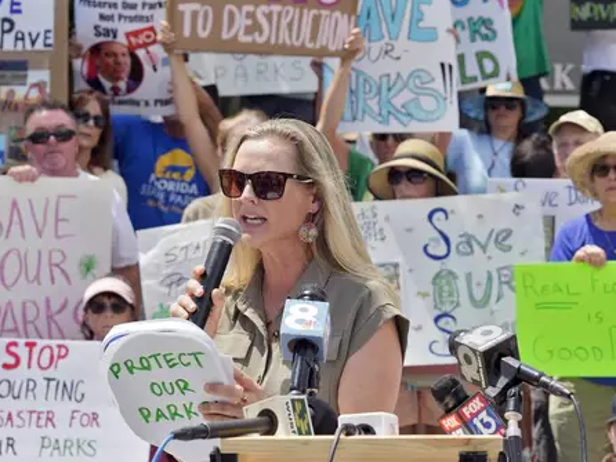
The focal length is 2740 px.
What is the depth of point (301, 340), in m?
5.03
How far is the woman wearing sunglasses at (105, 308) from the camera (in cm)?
1170.8
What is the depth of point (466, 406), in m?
5.11
